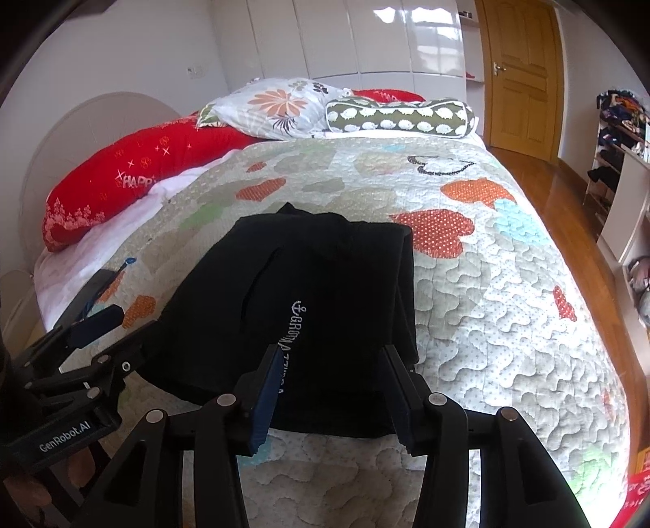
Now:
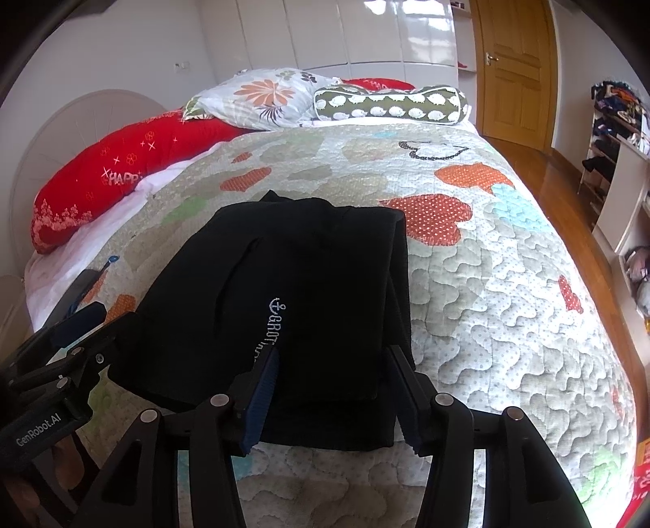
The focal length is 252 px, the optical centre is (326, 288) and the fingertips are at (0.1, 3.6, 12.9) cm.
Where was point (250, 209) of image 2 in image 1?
[270, 221]
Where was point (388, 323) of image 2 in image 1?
[396, 326]
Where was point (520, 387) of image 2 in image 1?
[512, 385]
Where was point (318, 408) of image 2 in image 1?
[334, 398]
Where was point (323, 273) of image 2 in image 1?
[341, 281]
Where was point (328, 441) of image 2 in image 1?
[341, 428]
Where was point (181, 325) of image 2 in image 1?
[210, 324]
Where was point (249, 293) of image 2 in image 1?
[272, 296]
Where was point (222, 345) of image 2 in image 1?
[249, 342]
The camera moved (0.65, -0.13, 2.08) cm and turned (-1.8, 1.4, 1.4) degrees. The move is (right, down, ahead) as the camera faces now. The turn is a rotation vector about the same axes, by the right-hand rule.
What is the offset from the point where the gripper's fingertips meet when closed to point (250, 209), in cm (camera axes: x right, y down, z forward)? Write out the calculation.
In image 1: (270, 221)
Lens distortion: too large to triangulate
Depth by eye ≈ 20.7 cm
Right of the camera ≈ -6.7 cm
Down from the camera ≈ -7.0 cm
Offset = (right, down, depth) - fingertips = (-6.7, -7.0, 20.7) - (0.1, 3.6, 12.9) = (-6.8, -10.6, 7.8) cm
Would closing now pinch that exact spot? no
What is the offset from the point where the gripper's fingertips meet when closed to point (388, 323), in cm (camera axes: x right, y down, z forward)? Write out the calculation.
In image 1: (396, 326)
Lens distortion: small
With the camera's turn undone = (396, 326) rotated by (1.8, -1.4, -1.4) degrees = (390, 316)
Disparity in y = 316 - 323 = -7 px, too small to triangulate
Depth by eye ≈ 13.4 cm
Right of the camera = (x - centre x) × depth / focal length = (388 - 326) × 13.4 / 252 = 3.3 cm
Down from the camera = (y - centre y) × depth / focal length = (323 - 288) × 13.4 / 252 = 1.9 cm
Offset = (right, down, depth) - fingertips = (3.3, 1.9, 13.4) - (0.1, 3.6, 12.9) = (3.2, -1.7, 0.5) cm
Would closing now pinch that exact spot? maybe
